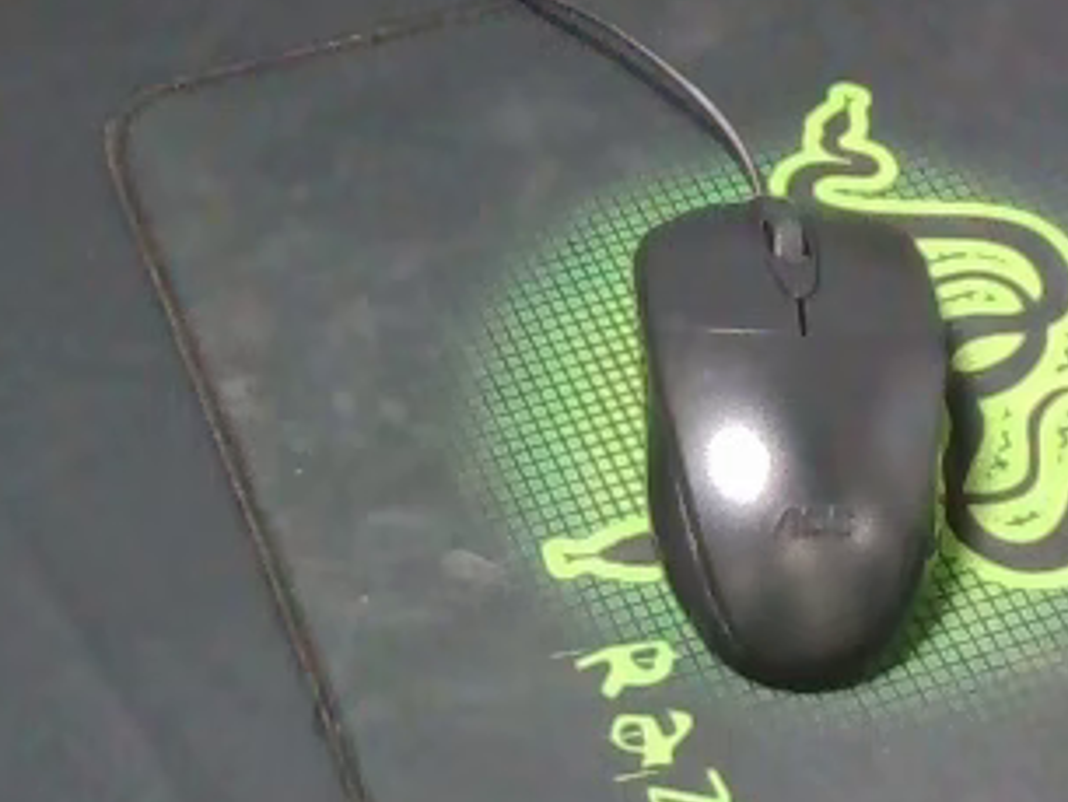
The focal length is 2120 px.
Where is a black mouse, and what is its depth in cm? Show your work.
Position in the image: (796, 348)
Endpoints: (649, 452), (943, 435)
Size in pixels = √((943 - 649)² + (452 - 435)²) = 294 px
True size ≈ 5.3 cm
Depth = focal length × true size / size in pixels = 2120 × 5.3 / 294 = 38.2 cm
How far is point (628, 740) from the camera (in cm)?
39.9
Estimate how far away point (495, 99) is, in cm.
49.0
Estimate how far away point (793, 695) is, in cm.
40.2
